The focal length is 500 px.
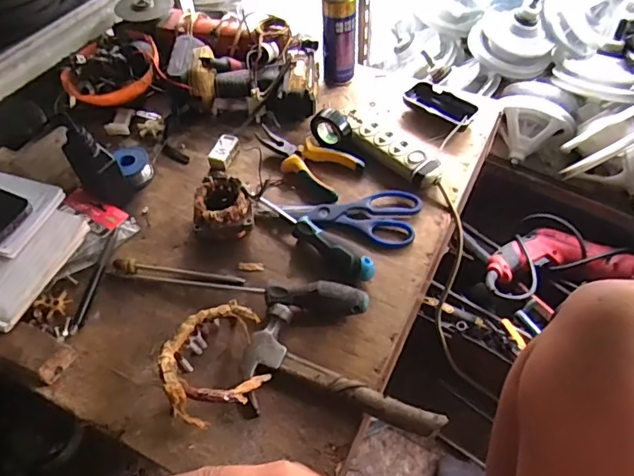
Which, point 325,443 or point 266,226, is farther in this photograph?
point 266,226

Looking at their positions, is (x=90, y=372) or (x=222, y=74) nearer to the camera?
(x=90, y=372)

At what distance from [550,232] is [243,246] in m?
0.49

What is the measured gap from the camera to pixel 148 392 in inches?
20.02

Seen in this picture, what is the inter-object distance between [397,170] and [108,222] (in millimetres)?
375

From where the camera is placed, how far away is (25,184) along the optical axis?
0.60 meters

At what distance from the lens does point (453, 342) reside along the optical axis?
2.696 ft

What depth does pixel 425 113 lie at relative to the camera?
73.2 cm

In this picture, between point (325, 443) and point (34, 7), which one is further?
point (34, 7)

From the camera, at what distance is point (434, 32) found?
91.9 centimetres

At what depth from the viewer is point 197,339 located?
1.703ft

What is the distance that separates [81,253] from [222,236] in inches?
6.54

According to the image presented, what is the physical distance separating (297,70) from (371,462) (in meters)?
0.60

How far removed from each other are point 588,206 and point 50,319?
0.78 m

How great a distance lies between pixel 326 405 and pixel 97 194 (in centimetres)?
39.0

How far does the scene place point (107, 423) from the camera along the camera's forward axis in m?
0.49

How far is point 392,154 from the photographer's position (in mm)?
661

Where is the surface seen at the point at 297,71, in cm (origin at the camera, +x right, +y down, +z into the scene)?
(-2.8, -24.3, 72.9)

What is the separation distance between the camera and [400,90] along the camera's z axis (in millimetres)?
771

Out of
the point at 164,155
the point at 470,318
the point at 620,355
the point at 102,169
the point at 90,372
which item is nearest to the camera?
the point at 620,355

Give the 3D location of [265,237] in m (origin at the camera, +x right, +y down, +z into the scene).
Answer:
(-0.065, -0.001, 0.625)

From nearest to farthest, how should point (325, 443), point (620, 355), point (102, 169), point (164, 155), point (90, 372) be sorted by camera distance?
point (620, 355) < point (325, 443) < point (90, 372) < point (102, 169) < point (164, 155)

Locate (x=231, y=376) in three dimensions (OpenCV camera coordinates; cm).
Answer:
(-8.8, 14.2, 51.0)
